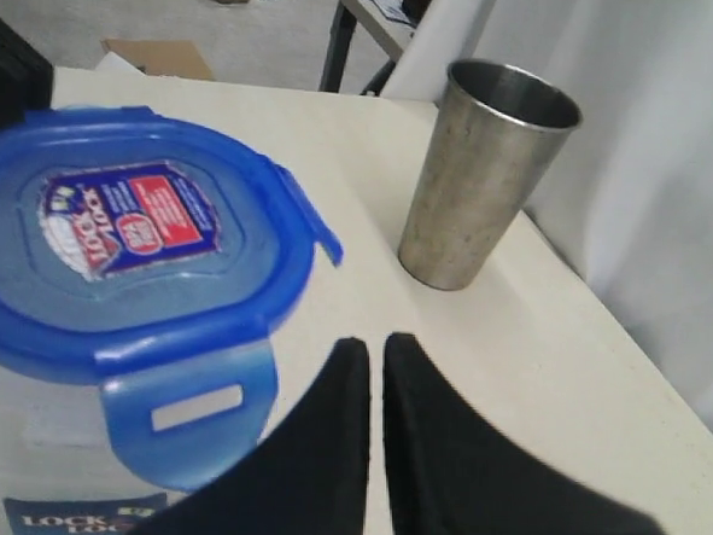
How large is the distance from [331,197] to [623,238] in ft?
0.76

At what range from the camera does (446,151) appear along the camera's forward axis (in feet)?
1.23

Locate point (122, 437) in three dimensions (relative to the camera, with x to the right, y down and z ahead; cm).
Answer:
(-4.4, 3.2, 11.4)

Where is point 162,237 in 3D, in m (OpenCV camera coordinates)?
(-0.046, -0.007, 0.141)

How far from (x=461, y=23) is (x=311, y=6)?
7.411ft

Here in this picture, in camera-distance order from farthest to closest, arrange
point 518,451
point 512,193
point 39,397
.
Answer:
point 512,193 → point 39,397 → point 518,451

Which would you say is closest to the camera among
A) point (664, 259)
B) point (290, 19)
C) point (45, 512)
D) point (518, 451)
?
point (518, 451)

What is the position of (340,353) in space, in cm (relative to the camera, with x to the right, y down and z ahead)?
(-0.3, 1.5, 10.7)

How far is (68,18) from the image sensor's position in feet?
6.33

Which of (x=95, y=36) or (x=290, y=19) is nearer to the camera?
(x=95, y=36)

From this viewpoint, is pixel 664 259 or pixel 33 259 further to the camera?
pixel 664 259

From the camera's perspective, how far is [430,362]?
0.338 feet

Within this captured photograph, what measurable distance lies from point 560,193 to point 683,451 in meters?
0.22

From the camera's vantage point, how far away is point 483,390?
1.242ft

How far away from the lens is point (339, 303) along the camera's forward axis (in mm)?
398

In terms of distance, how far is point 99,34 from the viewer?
191.9 cm

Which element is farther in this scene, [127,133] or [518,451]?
[127,133]

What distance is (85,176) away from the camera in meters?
0.15

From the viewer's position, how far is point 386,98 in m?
0.66

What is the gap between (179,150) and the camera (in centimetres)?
16.6

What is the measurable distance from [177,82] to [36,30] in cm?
161.3

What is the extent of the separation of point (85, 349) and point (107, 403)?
0.036ft
